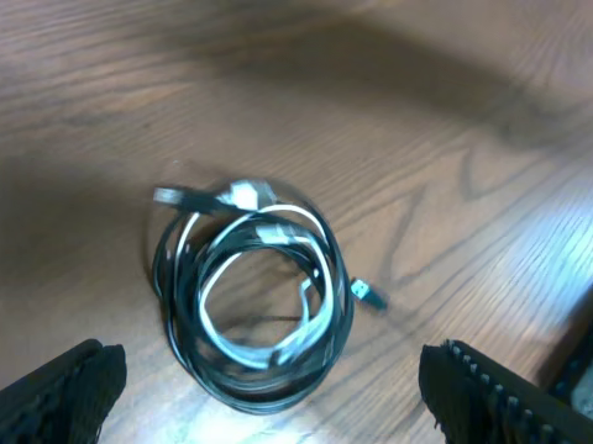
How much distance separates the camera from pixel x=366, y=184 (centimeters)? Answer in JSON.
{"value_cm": 35.9}
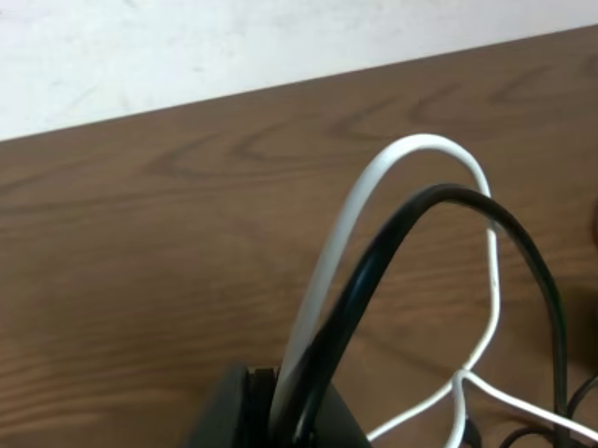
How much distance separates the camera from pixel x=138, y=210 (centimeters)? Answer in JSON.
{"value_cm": 49.0}
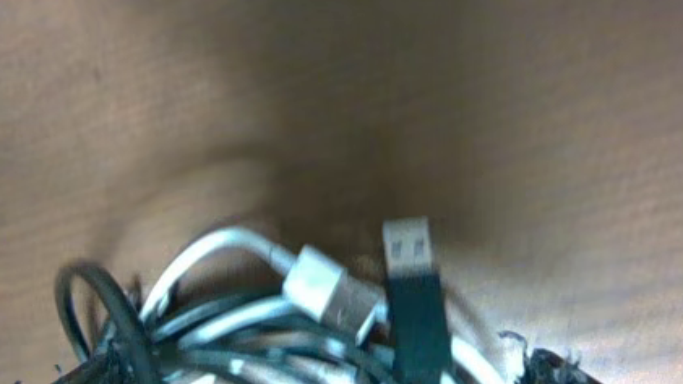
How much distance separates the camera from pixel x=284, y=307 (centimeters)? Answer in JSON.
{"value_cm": 15.2}
